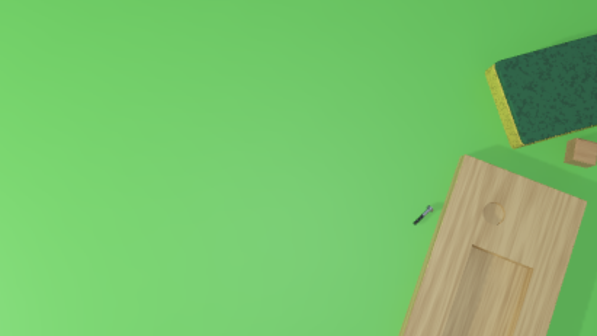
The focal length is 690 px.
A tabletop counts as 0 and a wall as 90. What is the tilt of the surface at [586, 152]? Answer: About 1°
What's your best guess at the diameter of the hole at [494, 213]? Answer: About 1.7cm
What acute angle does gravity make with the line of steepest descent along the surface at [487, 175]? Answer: About 90°
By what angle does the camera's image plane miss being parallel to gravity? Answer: About 80°
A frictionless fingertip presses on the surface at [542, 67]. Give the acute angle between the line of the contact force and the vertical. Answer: About 0°
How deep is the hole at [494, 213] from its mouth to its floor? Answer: About 0.5cm
